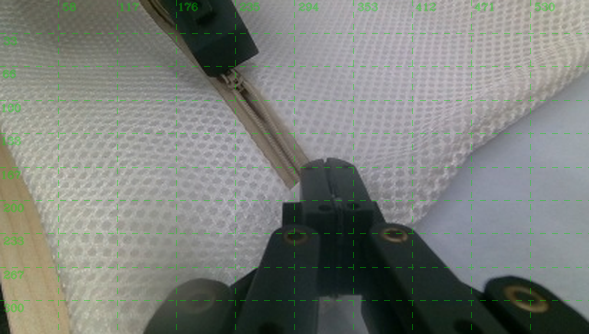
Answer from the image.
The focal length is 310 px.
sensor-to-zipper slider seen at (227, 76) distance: 12.0 cm.
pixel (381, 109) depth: 12.3 cm.
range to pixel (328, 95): 12.6 cm.
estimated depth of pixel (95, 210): 8.2 cm.
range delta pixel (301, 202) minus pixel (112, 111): -2.3 cm.
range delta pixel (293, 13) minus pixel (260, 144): 7.6 cm.
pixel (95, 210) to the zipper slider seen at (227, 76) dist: 6.5 cm.
